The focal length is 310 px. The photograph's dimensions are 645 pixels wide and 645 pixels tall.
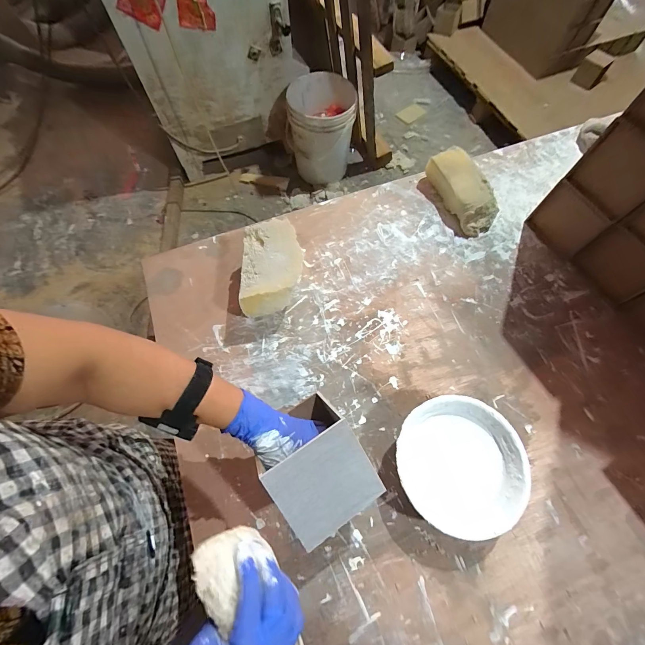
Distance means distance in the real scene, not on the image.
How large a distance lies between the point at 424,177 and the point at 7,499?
2.523 ft

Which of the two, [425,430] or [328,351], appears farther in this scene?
[328,351]

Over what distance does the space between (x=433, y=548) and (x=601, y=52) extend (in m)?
2.403

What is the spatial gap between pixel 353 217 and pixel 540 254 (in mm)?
373

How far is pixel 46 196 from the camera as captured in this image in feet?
5.430

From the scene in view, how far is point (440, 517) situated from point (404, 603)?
4.84 inches

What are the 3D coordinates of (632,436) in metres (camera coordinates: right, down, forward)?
(0.485, 0.179, 0.492)

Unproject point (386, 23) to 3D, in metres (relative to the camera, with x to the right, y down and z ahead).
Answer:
(0.401, -1.873, 1.972)

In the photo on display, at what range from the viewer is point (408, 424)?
1.477ft

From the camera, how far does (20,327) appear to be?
0.834 ft

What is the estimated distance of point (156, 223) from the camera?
5.001ft

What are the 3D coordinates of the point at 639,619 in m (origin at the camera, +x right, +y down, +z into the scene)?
(0.407, 0.381, 0.405)

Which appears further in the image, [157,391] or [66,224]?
[66,224]

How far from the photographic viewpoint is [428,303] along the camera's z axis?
22.66 inches

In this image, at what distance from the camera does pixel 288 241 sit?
0.528 meters

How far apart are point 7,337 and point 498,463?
1.837 ft

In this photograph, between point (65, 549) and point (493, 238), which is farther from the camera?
point (493, 238)

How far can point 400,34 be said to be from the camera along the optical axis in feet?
6.397

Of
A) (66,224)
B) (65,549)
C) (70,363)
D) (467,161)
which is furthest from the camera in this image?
(66,224)

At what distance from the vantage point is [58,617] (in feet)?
0.517

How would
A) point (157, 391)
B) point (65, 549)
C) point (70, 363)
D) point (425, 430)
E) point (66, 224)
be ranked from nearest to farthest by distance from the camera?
point (65, 549)
point (70, 363)
point (157, 391)
point (425, 430)
point (66, 224)

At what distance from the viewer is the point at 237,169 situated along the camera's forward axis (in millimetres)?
1688

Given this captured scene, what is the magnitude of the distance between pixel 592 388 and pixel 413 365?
11.47 inches
